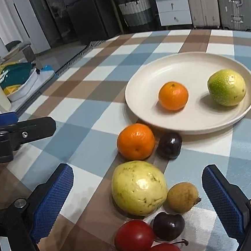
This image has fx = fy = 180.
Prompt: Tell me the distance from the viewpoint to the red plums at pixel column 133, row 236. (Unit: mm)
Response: Somewhere near 119 mm.

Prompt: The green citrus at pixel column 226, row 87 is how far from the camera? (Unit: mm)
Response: Looks like 195 mm.

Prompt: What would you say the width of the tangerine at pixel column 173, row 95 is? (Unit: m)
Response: It's about 0.040 m across.

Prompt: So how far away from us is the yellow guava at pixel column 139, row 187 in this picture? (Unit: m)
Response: The depth is 0.134 m.

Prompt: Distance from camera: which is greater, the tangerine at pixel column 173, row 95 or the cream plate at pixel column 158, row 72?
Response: The cream plate is the farther one.

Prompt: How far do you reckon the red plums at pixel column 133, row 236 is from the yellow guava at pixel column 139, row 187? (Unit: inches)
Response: Looks like 1.7 in.

